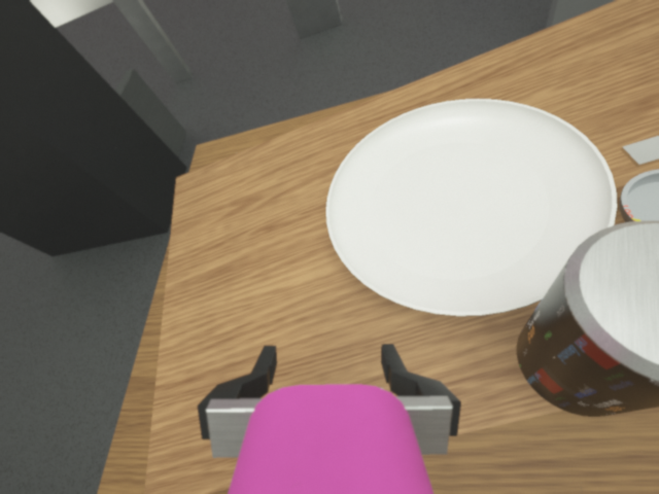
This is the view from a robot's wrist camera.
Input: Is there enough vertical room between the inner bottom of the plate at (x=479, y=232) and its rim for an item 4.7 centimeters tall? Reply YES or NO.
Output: NO
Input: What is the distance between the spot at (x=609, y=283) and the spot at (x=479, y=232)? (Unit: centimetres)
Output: 15.7 centimeters
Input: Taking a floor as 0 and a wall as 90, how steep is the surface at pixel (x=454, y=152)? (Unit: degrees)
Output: 0 degrees
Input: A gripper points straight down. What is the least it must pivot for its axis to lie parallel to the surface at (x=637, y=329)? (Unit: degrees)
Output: 90 degrees
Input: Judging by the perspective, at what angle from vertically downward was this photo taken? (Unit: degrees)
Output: 35 degrees
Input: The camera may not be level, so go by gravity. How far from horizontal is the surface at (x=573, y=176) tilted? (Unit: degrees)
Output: 24 degrees
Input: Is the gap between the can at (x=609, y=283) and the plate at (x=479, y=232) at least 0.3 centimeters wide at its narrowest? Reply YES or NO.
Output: YES
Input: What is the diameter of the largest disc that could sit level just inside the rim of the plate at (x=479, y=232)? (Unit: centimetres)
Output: 22.1 centimeters
